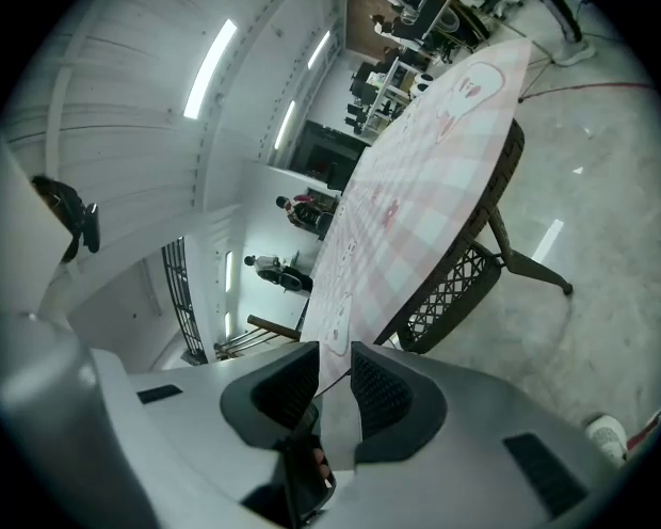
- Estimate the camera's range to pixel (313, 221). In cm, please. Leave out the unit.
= 209.3
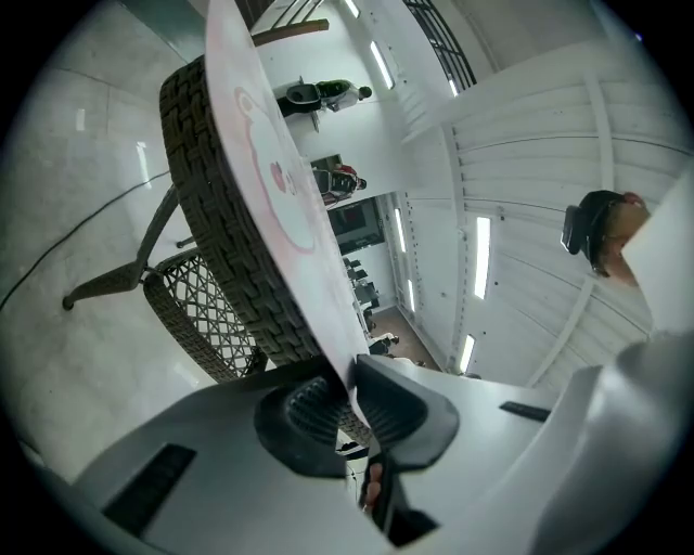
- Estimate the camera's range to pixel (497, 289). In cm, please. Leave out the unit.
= 194.4
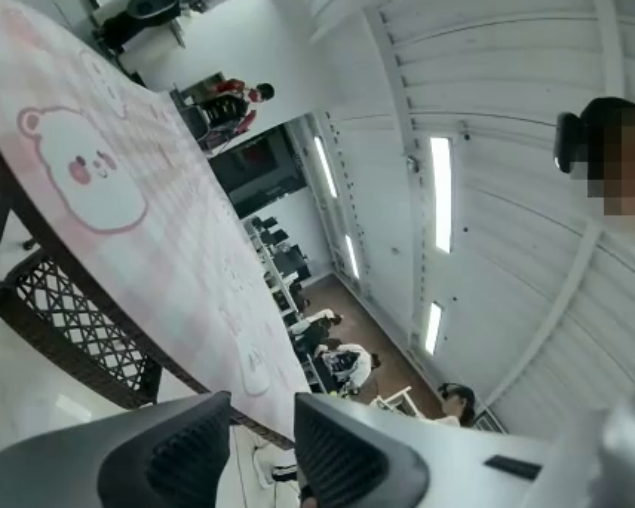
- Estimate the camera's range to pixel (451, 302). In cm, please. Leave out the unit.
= 305.6
